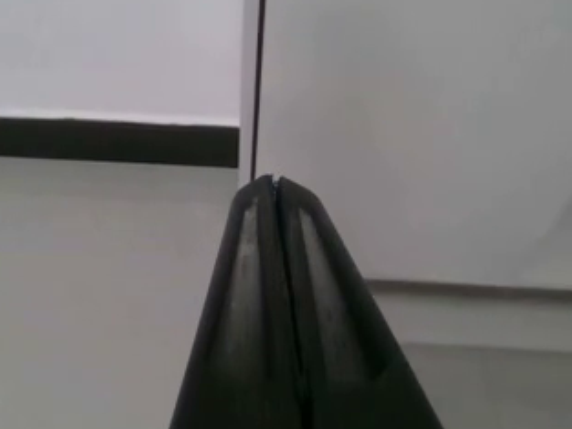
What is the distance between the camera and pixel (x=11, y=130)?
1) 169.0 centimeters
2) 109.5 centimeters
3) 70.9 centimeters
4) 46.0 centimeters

3

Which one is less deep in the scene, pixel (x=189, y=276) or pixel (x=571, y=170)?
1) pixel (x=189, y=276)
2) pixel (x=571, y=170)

2

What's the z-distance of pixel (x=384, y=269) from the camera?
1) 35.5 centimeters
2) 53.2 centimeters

2

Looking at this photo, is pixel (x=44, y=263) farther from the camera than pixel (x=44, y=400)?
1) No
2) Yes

2

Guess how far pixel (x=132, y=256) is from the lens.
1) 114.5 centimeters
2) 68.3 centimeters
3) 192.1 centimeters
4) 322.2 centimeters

2

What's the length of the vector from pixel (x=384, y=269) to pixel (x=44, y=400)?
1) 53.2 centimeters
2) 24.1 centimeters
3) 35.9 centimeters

3

